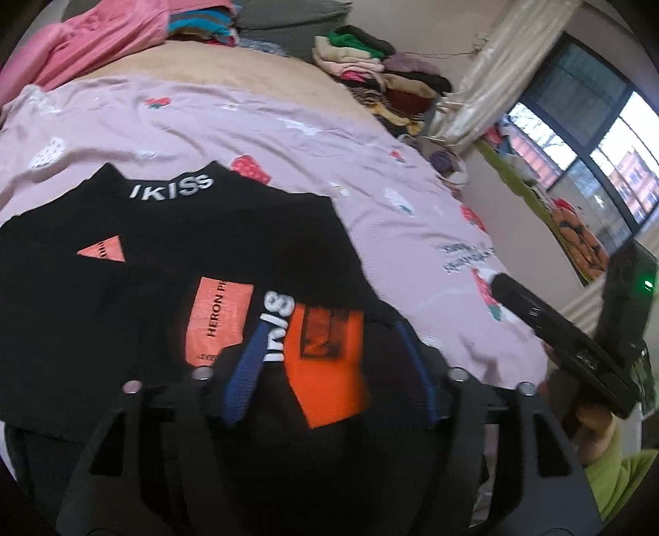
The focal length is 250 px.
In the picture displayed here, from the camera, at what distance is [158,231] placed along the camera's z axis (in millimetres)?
179

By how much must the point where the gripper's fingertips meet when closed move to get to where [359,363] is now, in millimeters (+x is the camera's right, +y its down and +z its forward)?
(24, 44, 58)

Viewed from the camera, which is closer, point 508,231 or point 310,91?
point 310,91

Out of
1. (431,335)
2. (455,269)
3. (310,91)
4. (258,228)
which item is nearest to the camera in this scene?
(258,228)

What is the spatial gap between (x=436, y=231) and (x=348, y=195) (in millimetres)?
193

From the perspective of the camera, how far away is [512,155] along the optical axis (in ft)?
4.814

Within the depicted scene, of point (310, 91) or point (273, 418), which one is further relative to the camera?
point (310, 91)

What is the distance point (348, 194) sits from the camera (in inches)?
15.00

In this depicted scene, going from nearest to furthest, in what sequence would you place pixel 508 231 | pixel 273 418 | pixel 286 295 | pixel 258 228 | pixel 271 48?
pixel 273 418 → pixel 286 295 → pixel 258 228 → pixel 271 48 → pixel 508 231

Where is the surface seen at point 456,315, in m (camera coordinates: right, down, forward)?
(0.180, 0.074, 0.322)

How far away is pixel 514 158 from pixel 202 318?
215.2cm

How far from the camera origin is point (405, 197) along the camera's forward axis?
1.634 ft

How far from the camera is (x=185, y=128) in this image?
0.973ft

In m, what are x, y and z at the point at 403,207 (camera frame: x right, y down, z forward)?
(0.138, -0.103, 0.454)

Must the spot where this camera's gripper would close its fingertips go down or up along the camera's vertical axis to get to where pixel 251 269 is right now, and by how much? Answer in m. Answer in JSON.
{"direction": "up", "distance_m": 0.030}

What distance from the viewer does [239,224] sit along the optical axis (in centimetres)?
23.0

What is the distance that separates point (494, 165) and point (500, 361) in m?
1.772

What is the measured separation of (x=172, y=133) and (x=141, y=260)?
234 mm

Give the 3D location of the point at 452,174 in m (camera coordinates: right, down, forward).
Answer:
(0.821, -0.593, 1.485)

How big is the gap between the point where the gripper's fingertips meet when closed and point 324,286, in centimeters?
10.5

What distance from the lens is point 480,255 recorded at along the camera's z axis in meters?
0.497

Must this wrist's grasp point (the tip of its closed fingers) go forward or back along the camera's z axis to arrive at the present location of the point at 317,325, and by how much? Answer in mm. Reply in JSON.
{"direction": "forward", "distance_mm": 62}

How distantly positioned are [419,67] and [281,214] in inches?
76.25

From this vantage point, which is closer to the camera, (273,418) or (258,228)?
(273,418)

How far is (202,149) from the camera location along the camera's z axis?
0.931ft

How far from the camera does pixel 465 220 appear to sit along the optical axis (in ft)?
1.971

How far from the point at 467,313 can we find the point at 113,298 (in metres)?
0.422
